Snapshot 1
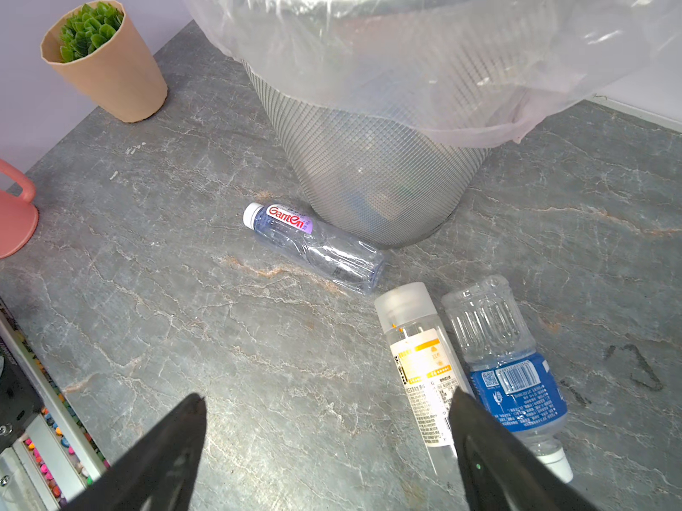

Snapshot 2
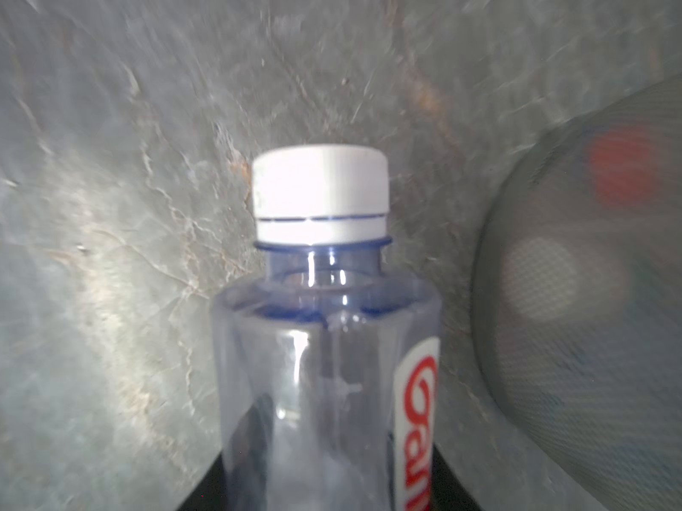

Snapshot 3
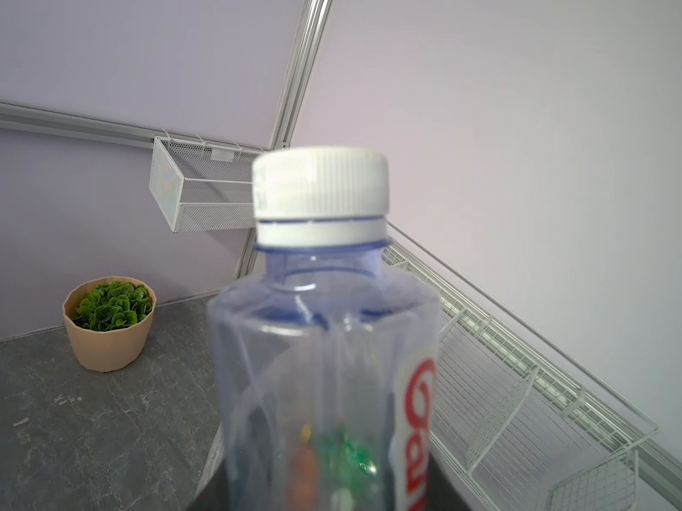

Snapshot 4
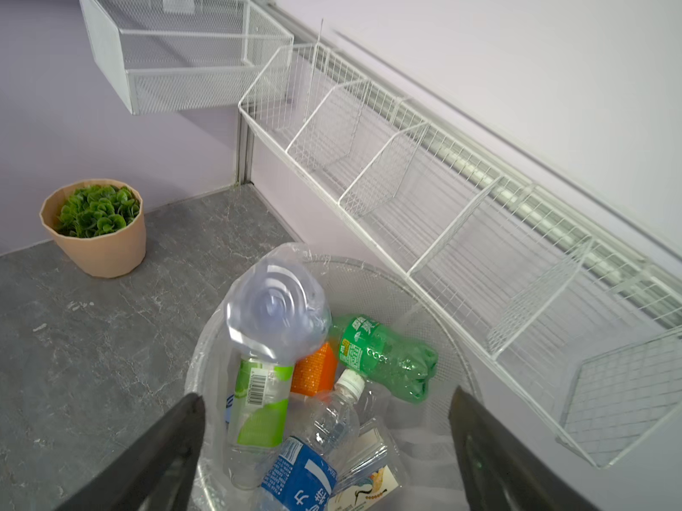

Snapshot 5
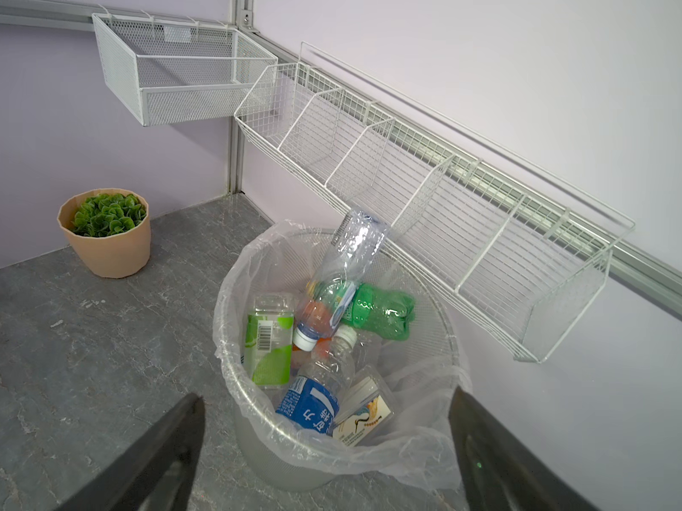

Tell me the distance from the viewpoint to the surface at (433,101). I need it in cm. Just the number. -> 43.8
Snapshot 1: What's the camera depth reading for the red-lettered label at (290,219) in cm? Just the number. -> 33.2
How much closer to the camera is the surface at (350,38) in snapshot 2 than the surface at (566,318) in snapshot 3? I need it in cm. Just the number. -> 24.6
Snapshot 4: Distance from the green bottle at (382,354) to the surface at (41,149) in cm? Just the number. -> 64.1
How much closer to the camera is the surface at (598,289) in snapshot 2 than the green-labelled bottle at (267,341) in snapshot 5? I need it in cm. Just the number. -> 21.4
